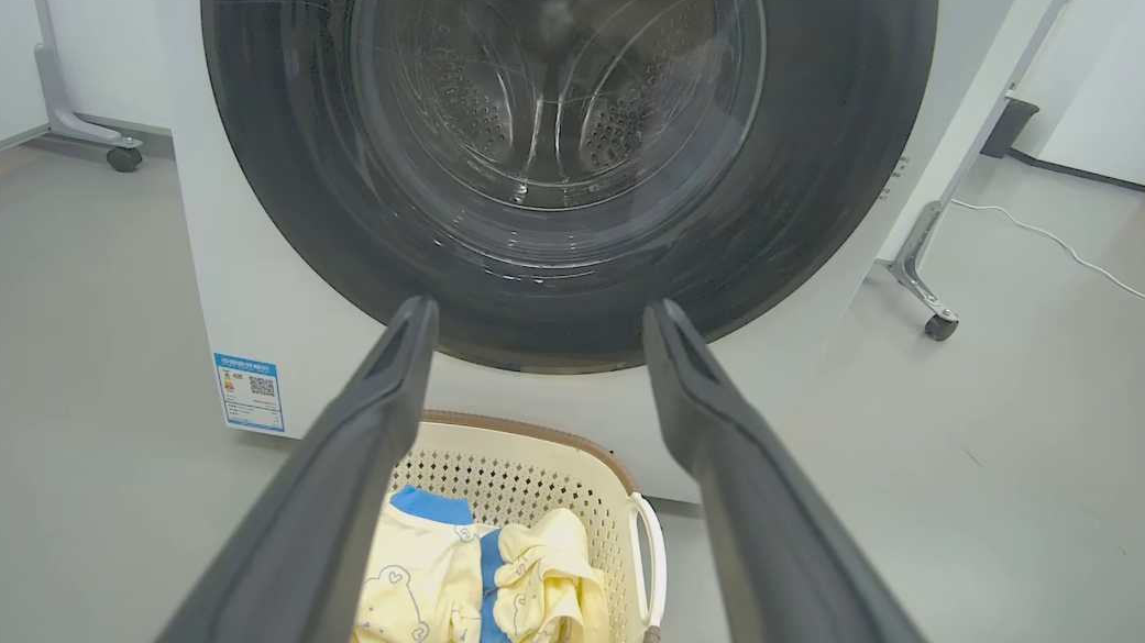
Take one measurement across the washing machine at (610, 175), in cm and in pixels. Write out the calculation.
True size ~ 61.5 cm
Edge pixels: (180, 175), (917, 175)
Size in the image = 917 - 180 = 737 px
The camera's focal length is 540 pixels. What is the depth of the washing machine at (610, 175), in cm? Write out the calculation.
Depth = focal length * true size / size in the image = 540 * 61.5 / 737 = 45.1 cm
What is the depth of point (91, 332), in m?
0.75
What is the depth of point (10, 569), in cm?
47.7
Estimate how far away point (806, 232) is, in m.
0.40
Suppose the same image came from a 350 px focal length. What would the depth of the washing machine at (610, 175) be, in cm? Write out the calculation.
Depth = focal length * true size / size in the image = 350 * 61.5 / 737 = 29.2 cm
